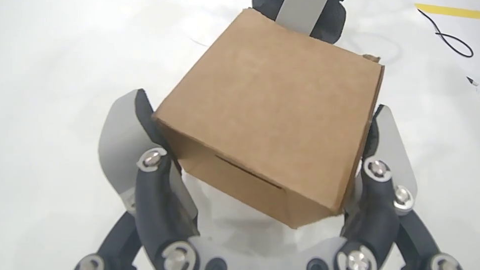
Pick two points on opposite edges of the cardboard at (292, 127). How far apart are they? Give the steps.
Physical size: about 7.9 cm
Opposite edges: (181, 80), (360, 156)
Size in pixels = sqrt((360 - 181)^2 + (156 - 80)^2) = 194 px
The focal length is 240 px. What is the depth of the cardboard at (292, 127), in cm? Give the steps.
Depth = focal length * physical size / size in pixels = 240 * 7.9 / 194 = 9.8 cm
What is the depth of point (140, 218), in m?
0.07
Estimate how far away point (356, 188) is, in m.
0.09
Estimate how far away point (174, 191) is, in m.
0.08
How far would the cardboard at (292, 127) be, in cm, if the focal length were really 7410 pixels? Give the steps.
Depth = focal length * physical size / size in pixels = 7410 * 7.9 / 194 = 301.7 cm
